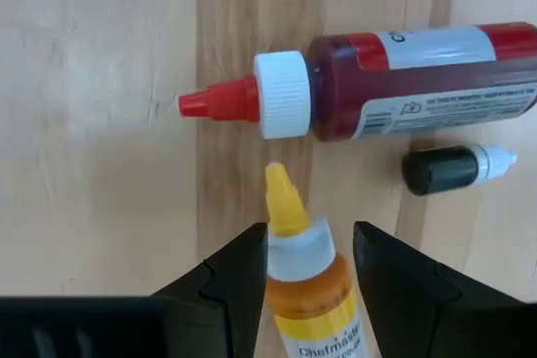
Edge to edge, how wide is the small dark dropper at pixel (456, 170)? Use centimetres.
1.7 cm
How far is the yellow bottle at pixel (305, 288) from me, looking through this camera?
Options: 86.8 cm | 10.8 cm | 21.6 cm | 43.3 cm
10.8 cm
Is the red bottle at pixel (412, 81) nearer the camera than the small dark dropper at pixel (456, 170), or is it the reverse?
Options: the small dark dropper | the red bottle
the red bottle
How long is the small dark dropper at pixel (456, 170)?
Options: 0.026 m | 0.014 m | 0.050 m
0.050 m
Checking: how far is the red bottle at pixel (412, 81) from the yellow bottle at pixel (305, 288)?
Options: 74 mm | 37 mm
74 mm
